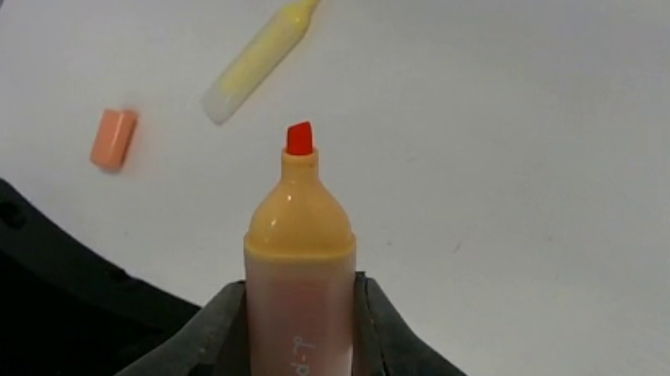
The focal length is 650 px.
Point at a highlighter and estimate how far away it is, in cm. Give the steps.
Pixel: (298, 239)
Endpoints: (245, 286), (352, 286)
Span in pixels = 352 - 245 = 107 px
Real span ≈ 2.2 cm
Distance = focal length × real span / span in pixels = 650 × 2.2 / 107 = 13.4 cm
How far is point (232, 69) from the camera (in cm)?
40.6
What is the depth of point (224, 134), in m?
0.414
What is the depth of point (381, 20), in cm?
37.3
